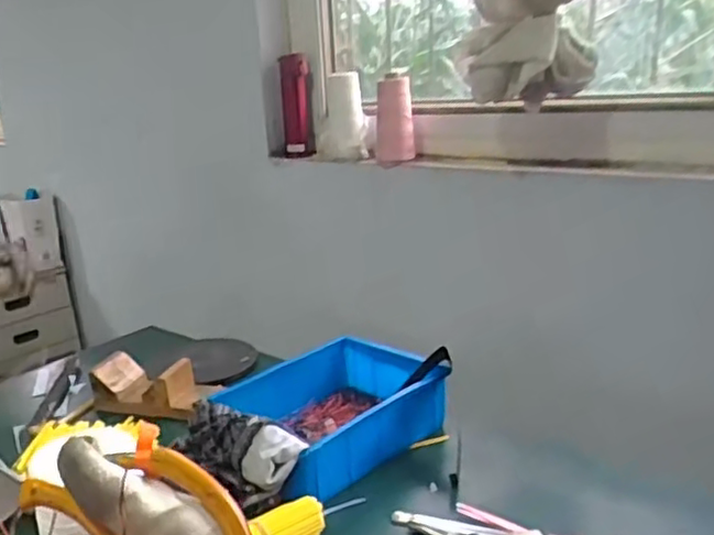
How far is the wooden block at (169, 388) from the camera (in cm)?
109.7
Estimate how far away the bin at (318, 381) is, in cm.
94.3
